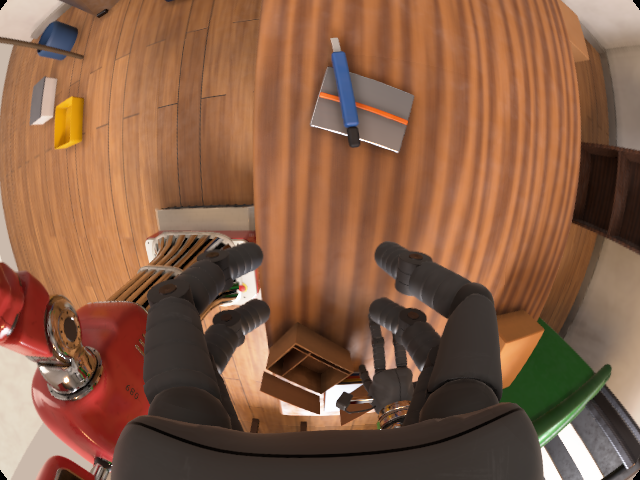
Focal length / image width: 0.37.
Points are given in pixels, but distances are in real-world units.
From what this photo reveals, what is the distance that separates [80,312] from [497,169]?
909 mm

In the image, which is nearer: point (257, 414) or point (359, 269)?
point (359, 269)

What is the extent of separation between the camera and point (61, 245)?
1.082m

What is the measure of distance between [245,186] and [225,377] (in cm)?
138.9

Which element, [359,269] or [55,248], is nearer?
[359,269]

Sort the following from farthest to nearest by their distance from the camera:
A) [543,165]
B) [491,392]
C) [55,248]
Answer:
[55,248], [543,165], [491,392]

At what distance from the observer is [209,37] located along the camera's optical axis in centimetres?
76.3

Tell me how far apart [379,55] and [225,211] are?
82.9cm

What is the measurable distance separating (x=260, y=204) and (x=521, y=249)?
555 mm

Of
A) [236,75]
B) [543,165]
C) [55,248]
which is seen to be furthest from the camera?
[55,248]

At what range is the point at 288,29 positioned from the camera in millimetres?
264

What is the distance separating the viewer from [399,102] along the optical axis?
301 millimetres

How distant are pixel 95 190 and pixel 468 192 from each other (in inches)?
69.92

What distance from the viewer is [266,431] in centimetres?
178.3

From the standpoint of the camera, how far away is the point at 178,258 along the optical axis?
71.4 cm

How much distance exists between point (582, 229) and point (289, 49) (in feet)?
8.254

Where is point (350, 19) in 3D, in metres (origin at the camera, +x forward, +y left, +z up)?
(0.259, -0.048, 0.349)

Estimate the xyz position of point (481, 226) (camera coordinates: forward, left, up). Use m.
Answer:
(0.381, -0.308, 0.026)

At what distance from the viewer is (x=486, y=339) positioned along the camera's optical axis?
0.156 ft

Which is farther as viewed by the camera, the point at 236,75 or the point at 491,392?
the point at 236,75

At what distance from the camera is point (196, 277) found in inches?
3.35

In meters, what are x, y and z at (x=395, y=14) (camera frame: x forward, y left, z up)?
(0.252, -0.125, 0.374)

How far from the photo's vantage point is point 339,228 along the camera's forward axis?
376mm
